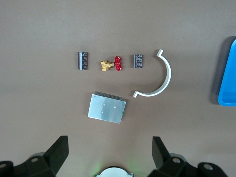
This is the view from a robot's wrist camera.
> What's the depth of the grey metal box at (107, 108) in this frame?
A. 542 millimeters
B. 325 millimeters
A. 542 millimeters
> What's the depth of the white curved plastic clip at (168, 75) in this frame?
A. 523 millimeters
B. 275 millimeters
A. 523 millimeters
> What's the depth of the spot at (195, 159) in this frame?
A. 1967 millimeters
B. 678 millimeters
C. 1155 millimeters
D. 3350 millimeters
B. 678 millimeters
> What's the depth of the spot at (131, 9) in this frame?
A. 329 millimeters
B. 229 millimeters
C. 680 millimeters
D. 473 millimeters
D. 473 millimeters
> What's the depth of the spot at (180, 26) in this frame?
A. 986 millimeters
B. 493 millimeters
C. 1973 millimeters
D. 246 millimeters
B. 493 millimeters
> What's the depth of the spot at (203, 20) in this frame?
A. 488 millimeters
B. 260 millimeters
A. 488 millimeters
